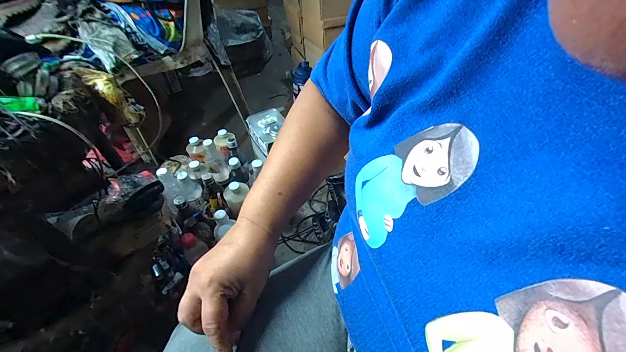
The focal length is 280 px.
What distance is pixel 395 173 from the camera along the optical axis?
0.561 feet

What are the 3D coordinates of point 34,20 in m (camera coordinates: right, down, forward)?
(-0.731, -0.409, 0.743)

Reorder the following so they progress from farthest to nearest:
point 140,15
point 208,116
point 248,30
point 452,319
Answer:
1. point 248,30
2. point 208,116
3. point 140,15
4. point 452,319

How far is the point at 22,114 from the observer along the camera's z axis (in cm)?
34.0

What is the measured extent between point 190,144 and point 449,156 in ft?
3.075

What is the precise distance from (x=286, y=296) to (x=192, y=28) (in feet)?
2.721

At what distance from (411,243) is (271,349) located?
8.51 inches

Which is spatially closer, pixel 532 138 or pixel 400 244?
pixel 532 138

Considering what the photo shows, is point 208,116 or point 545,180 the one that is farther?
point 208,116

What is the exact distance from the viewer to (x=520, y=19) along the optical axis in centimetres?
13.6

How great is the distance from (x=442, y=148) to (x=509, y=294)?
78 mm

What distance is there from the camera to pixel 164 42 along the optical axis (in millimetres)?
795

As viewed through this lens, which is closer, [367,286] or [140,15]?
[367,286]

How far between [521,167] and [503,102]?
0.115 ft

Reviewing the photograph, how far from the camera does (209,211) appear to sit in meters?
0.798

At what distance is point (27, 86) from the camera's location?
15.41 inches

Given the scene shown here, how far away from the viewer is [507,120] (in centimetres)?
14.1

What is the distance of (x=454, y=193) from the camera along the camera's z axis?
14.8cm

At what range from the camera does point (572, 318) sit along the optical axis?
10.1 centimetres

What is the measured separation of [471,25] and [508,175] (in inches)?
3.30

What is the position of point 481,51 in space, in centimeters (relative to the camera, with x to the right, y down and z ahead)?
(8.9, -6.6, 15.0)

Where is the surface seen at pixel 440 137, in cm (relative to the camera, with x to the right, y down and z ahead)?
(7.3, -2.2, 16.2)

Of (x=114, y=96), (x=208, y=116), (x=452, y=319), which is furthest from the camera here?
(x=208, y=116)
